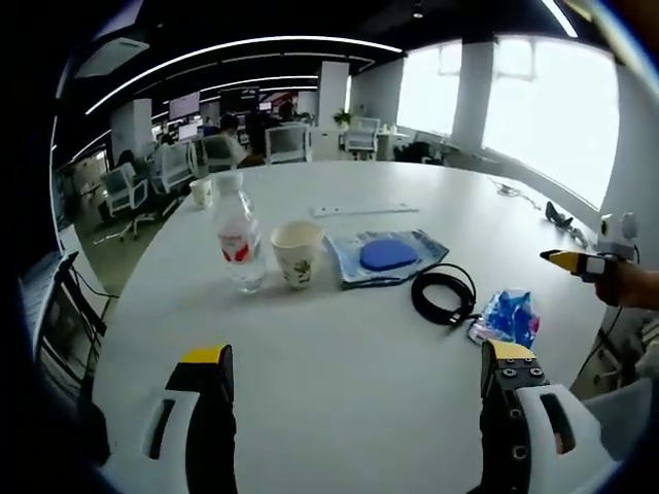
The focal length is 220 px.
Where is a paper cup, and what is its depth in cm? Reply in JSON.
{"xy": [298, 252], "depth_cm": 27.5}
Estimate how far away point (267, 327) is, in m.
0.259
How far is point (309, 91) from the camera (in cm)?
439.7
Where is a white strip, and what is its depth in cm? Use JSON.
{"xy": [366, 210], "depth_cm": 56.1}
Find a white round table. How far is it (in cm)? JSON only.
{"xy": [340, 401], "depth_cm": 19.0}
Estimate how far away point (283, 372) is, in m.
0.213
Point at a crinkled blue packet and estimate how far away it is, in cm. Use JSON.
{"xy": [507, 317], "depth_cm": 25.7}
